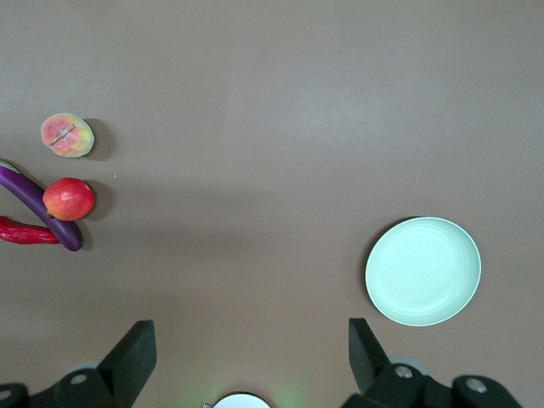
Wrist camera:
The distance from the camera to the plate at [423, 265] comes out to 65.7 cm.
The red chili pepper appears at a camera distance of 60.7 cm.
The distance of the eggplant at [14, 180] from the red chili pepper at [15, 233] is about 9.8 cm.
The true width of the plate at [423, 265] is 22.8 cm.
